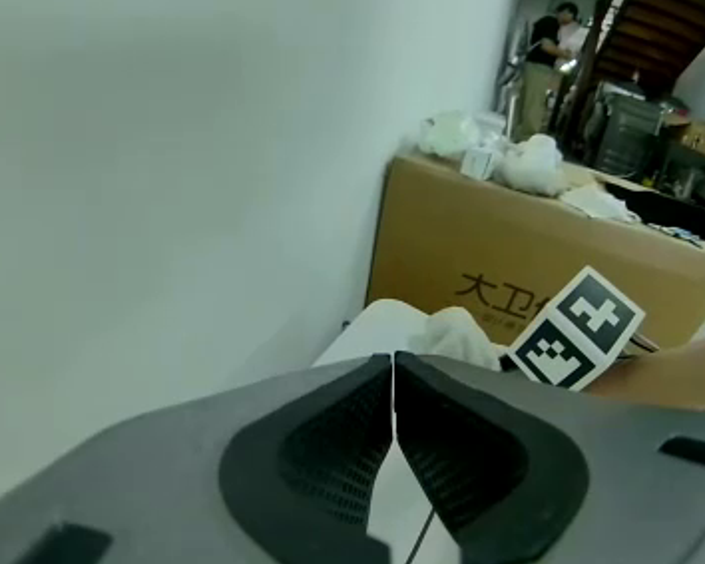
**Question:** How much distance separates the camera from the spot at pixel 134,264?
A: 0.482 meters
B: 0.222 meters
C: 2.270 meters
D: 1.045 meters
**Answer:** B

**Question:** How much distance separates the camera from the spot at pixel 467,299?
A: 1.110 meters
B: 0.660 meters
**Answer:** B

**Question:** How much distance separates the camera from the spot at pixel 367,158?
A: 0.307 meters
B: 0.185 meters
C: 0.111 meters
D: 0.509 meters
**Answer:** D

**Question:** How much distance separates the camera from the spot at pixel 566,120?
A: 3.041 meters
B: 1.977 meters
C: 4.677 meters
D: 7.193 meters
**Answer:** A

